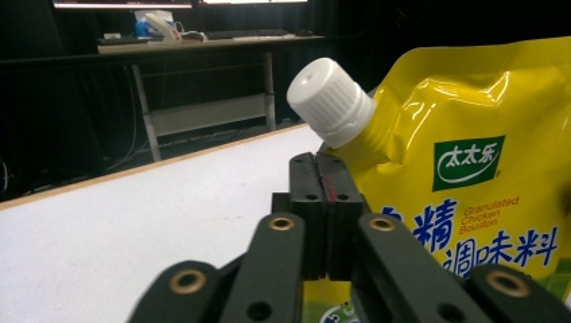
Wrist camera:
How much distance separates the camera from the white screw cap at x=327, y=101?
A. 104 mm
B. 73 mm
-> A
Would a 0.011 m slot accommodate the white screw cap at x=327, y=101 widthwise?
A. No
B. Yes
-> A
